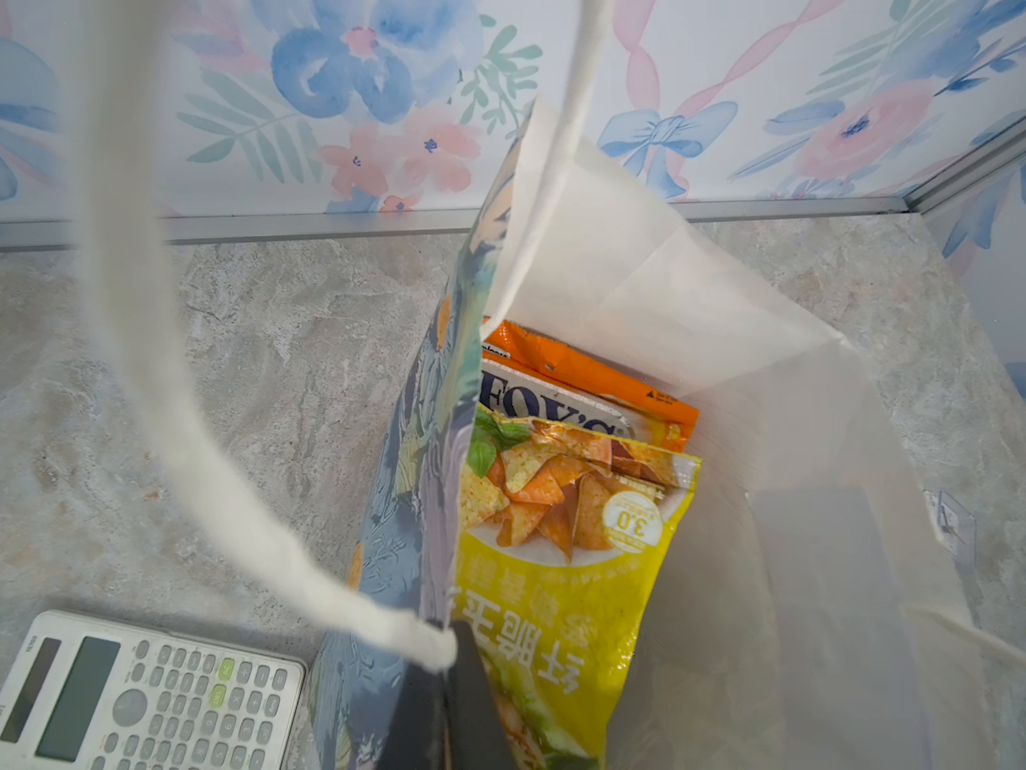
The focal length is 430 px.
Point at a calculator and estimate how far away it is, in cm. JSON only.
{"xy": [116, 696], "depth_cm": 26.2}
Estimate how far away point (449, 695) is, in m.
0.071
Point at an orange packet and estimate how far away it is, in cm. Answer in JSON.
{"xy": [526, 351], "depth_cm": 21.4}
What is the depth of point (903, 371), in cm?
50.5
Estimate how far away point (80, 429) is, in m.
0.314
